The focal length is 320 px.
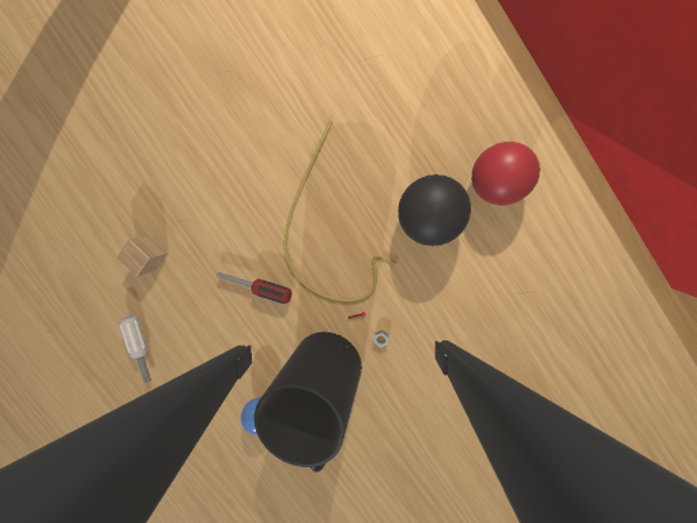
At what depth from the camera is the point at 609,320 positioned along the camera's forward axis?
327 mm

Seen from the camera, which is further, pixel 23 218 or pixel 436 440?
pixel 23 218

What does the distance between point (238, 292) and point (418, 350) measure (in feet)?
0.752

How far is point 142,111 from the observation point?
14.61 inches

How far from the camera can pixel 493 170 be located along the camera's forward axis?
270 mm

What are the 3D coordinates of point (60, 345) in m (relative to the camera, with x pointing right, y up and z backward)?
(-0.425, -0.124, -0.472)

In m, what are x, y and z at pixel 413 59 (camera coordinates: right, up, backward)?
(0.062, 0.195, -0.309)

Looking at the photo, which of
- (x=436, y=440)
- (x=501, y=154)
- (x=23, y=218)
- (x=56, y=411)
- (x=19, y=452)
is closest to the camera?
(x=501, y=154)

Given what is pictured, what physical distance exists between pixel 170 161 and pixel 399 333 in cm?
33.6

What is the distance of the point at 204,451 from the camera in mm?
465

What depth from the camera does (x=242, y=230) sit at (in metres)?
0.380

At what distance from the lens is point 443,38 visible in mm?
301

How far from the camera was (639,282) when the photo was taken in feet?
1.032

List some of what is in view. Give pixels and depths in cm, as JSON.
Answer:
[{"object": "cube", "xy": [142, 255], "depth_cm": 37.5}, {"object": "nut", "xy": [381, 342], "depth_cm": 37.3}, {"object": "mug", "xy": [302, 413], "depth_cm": 36.2}, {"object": "screwdriver", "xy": [263, 288], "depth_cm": 36.9}, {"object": "ball", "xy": [434, 210], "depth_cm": 27.1}]

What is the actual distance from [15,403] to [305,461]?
54.3 centimetres

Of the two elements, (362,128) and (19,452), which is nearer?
(362,128)

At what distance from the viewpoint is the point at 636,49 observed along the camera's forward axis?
0.538 metres

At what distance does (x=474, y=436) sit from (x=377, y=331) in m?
0.172
